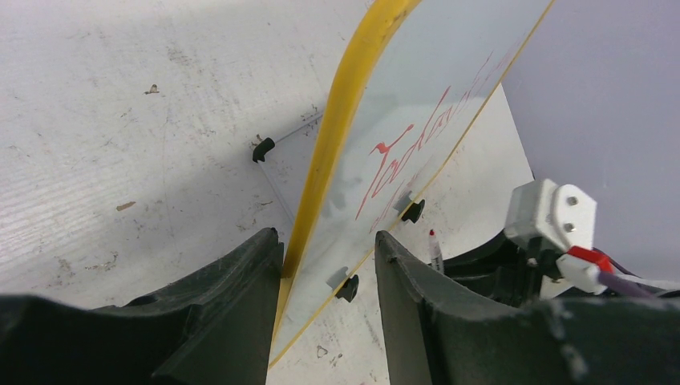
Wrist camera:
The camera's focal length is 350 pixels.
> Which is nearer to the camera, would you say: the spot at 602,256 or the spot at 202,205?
spot at 602,256
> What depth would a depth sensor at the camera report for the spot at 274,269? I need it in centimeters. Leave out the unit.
13.2
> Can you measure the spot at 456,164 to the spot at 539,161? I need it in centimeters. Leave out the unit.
37.2
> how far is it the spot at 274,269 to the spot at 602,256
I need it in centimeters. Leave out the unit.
16.1
